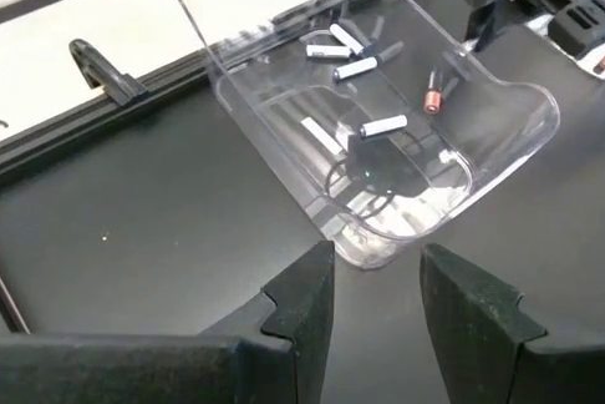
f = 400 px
distance camera to the white battery seen at (389,125) (cm) = 37.5
the silver battery seen at (341,34) forward offset from the fingertips along the tool axis (cm) = 34.6
jaw alignment to the silver battery seen at (341,34) (cm) = 1.0 to the left; 6.7 up
